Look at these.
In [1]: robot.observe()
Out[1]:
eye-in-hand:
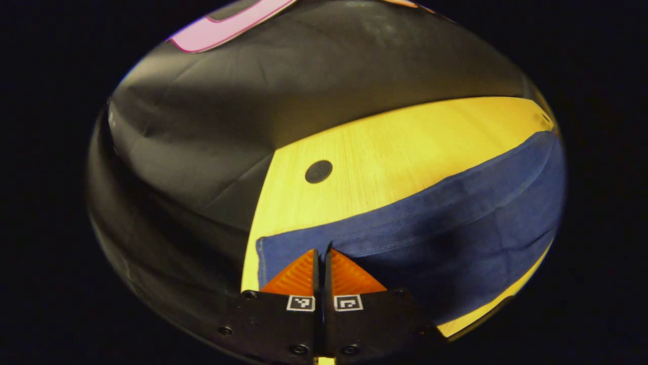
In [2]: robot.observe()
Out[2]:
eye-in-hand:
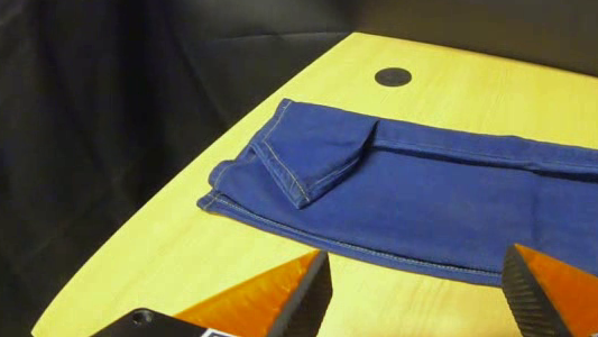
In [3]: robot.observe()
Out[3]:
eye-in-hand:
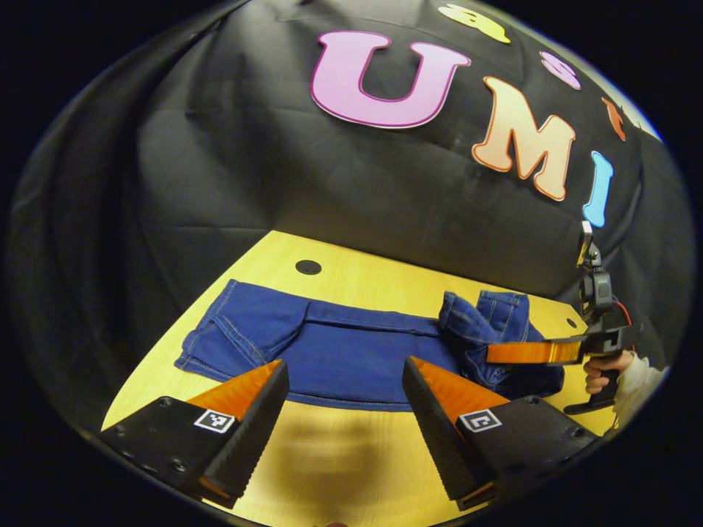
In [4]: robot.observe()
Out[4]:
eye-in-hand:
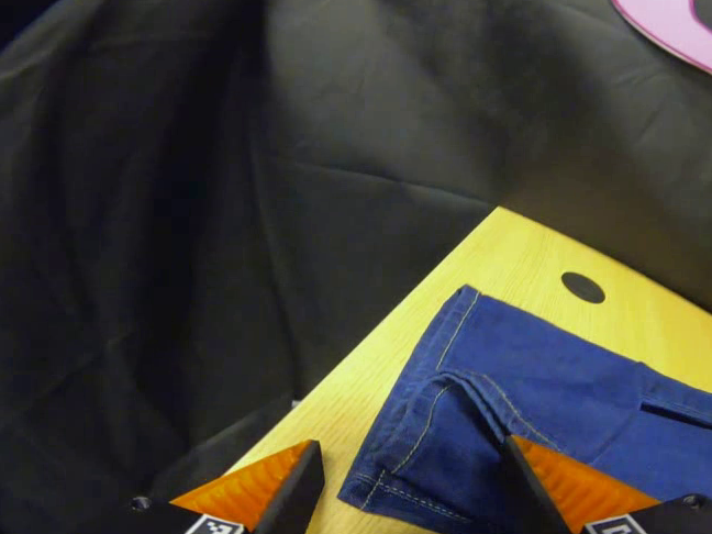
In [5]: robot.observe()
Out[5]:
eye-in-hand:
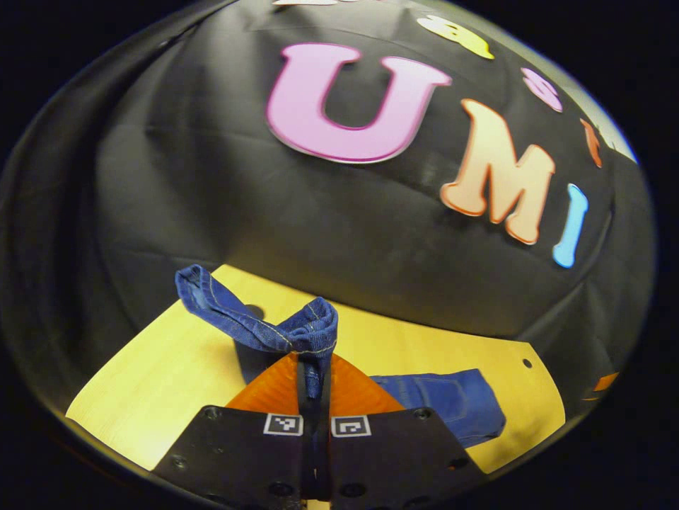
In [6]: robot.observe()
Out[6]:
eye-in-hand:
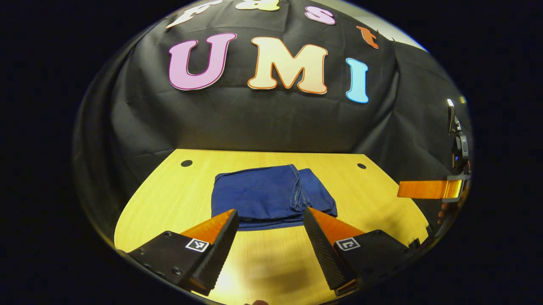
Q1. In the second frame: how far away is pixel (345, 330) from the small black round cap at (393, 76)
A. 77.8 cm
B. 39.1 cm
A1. B

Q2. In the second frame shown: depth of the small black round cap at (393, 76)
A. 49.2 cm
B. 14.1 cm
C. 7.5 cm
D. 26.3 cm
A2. A

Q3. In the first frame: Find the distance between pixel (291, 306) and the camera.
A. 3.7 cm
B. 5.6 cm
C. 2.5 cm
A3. B

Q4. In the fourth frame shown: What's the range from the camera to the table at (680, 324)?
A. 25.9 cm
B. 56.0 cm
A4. A

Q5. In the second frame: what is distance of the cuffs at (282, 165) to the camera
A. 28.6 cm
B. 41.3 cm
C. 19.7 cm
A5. B

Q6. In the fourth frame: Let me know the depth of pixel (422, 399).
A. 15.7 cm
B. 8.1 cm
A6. A

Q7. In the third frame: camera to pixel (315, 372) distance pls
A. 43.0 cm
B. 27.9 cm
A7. B

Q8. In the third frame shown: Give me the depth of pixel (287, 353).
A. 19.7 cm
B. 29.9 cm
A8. B

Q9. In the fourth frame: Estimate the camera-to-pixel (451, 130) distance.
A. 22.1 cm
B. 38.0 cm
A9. B

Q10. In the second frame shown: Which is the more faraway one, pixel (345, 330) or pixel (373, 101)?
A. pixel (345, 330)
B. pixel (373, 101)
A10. B

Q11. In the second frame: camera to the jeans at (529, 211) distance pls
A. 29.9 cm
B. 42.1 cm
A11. A

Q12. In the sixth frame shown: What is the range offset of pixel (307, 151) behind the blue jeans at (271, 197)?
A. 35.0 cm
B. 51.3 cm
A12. A

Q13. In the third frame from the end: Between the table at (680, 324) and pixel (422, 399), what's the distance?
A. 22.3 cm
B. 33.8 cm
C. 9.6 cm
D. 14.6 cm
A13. B

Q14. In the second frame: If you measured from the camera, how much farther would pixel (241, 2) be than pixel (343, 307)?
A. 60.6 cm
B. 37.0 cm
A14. B

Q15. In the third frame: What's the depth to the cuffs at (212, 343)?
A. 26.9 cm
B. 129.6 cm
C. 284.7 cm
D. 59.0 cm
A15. A

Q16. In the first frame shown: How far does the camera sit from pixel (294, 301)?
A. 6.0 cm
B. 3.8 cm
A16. A

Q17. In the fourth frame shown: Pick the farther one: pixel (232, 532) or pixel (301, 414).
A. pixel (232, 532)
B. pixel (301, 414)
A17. B

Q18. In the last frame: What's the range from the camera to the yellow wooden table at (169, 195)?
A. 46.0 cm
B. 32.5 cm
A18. B

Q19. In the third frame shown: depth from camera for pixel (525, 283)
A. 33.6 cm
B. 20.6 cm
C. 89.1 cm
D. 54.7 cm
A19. D

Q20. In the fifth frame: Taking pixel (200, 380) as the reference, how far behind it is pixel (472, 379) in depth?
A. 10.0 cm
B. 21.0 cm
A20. A

